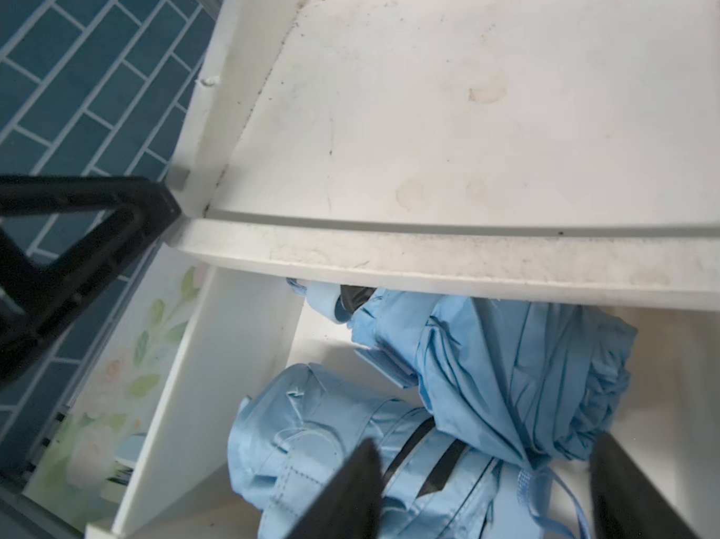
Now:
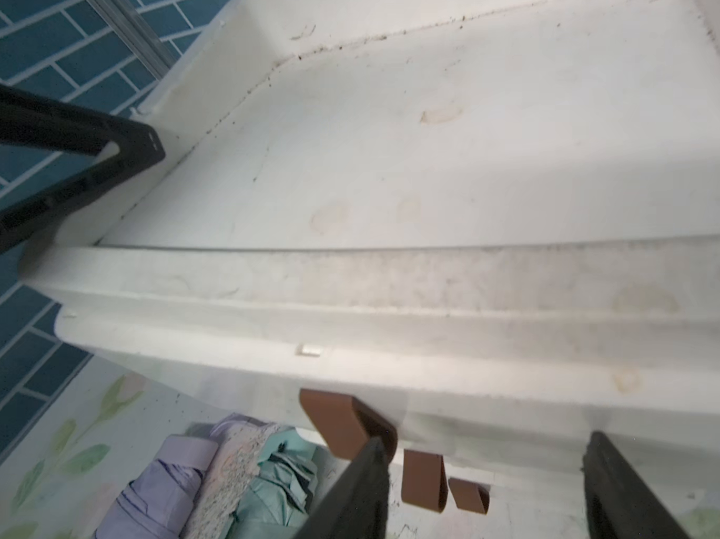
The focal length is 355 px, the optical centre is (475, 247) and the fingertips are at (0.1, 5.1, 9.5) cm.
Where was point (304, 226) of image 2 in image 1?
[392, 201]
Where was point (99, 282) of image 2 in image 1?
[246, 251]
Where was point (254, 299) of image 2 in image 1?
[383, 268]
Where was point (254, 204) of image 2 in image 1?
[340, 177]
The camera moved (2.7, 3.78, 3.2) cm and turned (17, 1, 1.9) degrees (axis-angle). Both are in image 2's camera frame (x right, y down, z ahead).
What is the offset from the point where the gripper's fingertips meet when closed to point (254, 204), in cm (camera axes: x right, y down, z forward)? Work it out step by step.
In image 1: (340, 177)
Lens distortion: small
With the camera's turn undone = (340, 177) rotated by (-17, -1, -1.9) degrees = (334, 288)
Shift in y = 288 − 204 = 84 px
Pixels from centre = 288 − 247 = 41 px
Depth = (focal length × move down − pixels from centre × move ahead) / shift = (355 × 3.78 − 41 × 3.2) / 84 = (1341.9 − 131.2) / 84 = 1210.7 / 84 = 14.4 cm
Right of the camera = (x − centre x) × depth / focal length = (254 − 475) × 14.4 / 355 = -9.0 cm
Down from the camera = (y − centre y) × depth / focal length = (204 − 247) × 14.4 / 355 = -1.7 cm
From the fingertips = (right, down, depth) − fingertips = (-9.0, -1.7, 14.4) − (0.1, 5.1, 9.5) = (-9.1, -6.8, 4.9) cm
Would closing now pinch that exact spot? no
